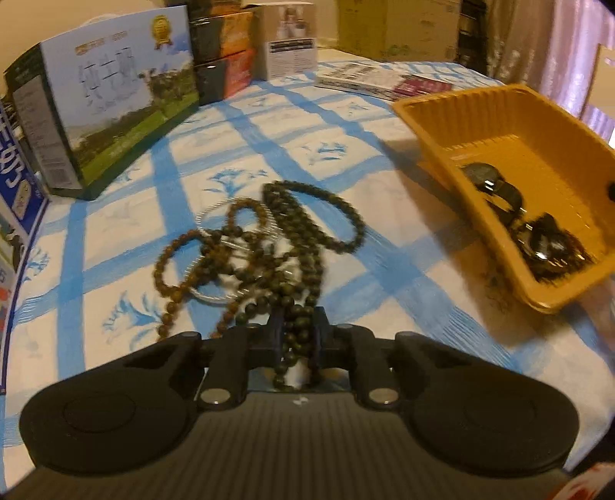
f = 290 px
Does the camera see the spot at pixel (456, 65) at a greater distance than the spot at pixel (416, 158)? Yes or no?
yes
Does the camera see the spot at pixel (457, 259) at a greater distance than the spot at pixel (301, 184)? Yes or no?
no
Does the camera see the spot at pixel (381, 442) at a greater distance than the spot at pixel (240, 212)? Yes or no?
no
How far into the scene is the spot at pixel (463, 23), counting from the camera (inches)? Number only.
42.5
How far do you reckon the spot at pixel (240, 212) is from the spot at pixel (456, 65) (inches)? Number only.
43.4
